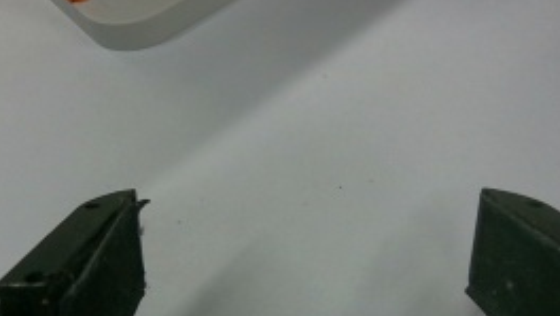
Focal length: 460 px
<question>Distance of the surface at (455, 100) from camera < 7 centimeters?</question>
<answer>Nope.</answer>
<question>What's the difference between how far the surface at (293, 79) is and how far the surface at (177, 187) is from the camera? Use cm. Round it. Number only.</question>
<answer>2</answer>
<question>Which object, the surface at (60, 68) or the surface at (219, 215), has more distance to the camera?</question>
<answer>surface at (60, 68)</answer>
<question>Distance of the surface at (516, 60) from the lens? Use cm. Round it. Number only.</question>
<answer>16</answer>
